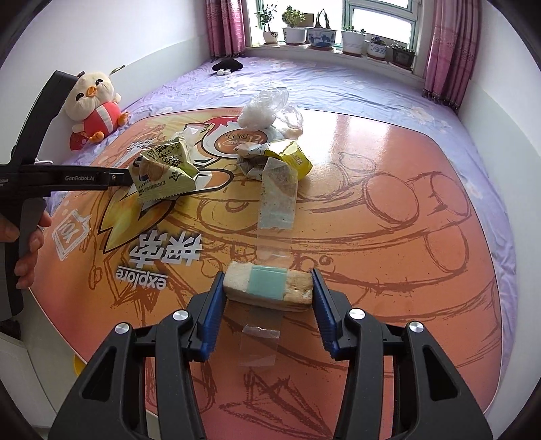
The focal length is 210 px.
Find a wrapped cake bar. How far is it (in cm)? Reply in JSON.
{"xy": [267, 286], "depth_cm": 10.5}
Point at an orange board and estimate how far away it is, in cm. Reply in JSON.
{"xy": [389, 237], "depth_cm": 14.1}
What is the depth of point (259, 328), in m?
0.110
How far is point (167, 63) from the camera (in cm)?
109.9
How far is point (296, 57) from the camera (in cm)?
128.8
